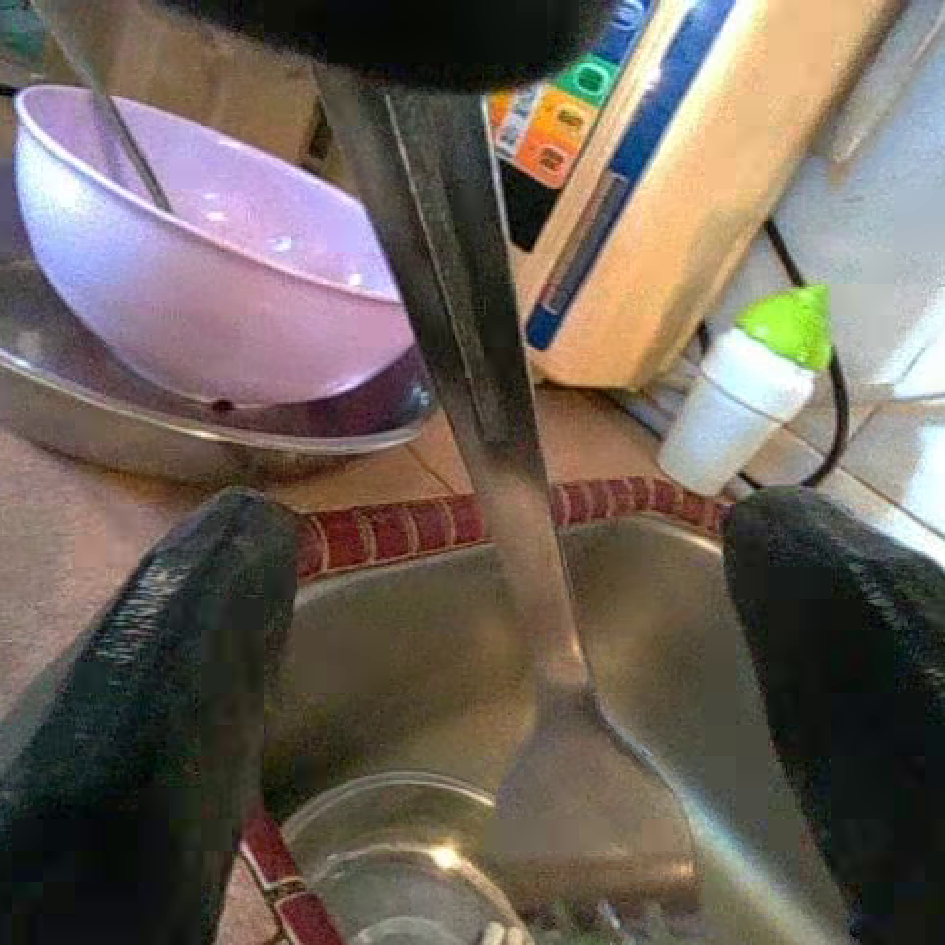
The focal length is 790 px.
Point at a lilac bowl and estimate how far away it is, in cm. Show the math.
Position in the image: (207, 266)
Edge pixels: (15, 188), (409, 350)
Size in pixels = sqrt((409 - 15)^2 + (350 - 188)^2) = 426 px
Real size ≈ 12.2 cm
Depth = focal length * real size / size in pixels = 790 * 12.2 / 426 = 22.6 cm
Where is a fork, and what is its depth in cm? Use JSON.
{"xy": [501, 512], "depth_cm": 9.6}
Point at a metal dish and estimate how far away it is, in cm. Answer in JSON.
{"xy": [58, 384], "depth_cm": 18.3}
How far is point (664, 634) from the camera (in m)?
0.40
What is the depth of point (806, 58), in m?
0.35
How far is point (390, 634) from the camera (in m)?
0.28
